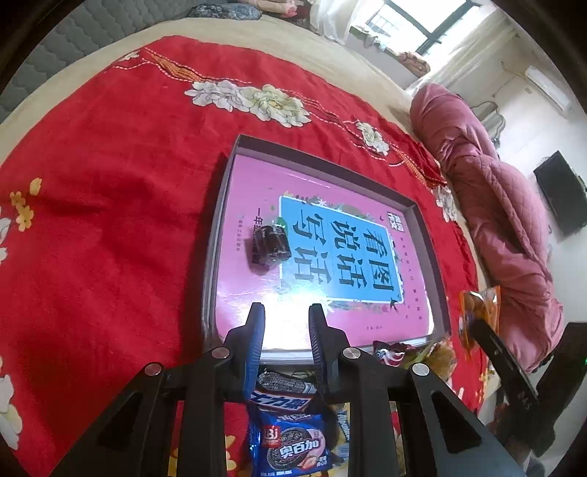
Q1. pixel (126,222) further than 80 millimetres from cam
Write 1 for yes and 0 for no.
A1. 1

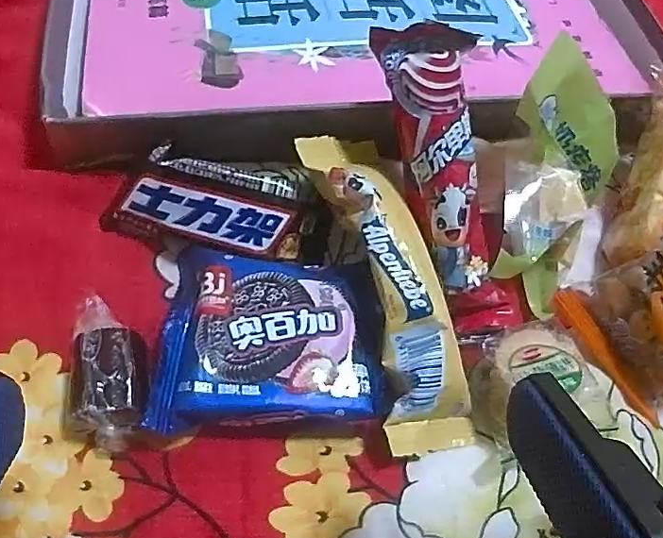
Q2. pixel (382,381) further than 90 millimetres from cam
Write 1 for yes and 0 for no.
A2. 1

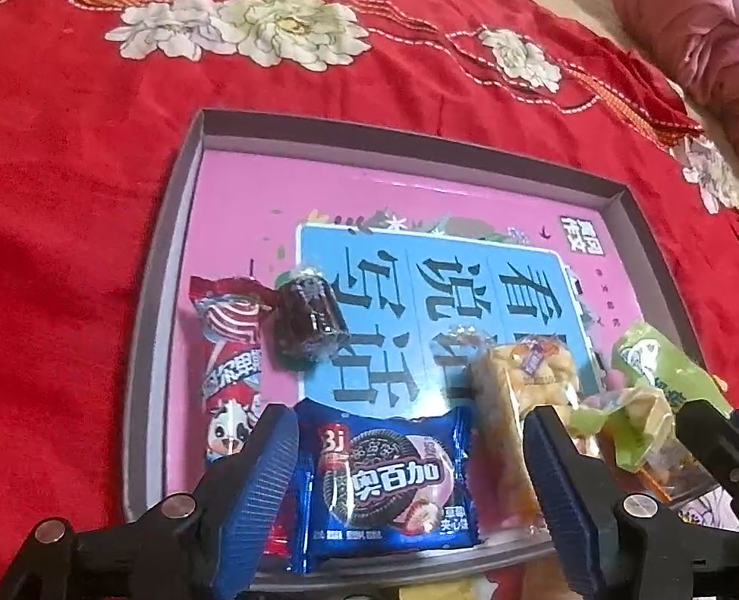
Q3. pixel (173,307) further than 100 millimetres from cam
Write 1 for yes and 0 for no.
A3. 1

